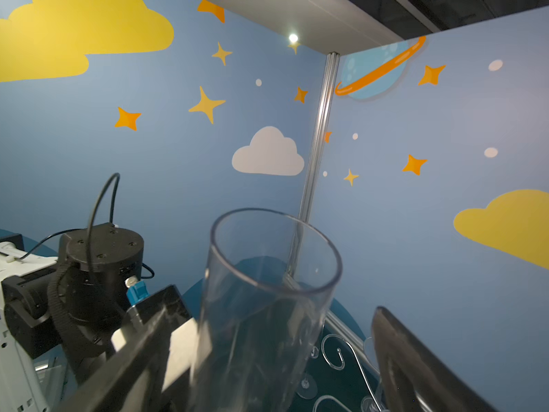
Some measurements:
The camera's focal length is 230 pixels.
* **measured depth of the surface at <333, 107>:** 867mm
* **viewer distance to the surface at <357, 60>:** 768mm
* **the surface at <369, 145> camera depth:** 755mm
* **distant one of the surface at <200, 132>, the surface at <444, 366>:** the surface at <200, 132>
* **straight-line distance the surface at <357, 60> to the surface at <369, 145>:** 278mm
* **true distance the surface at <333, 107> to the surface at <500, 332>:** 736mm
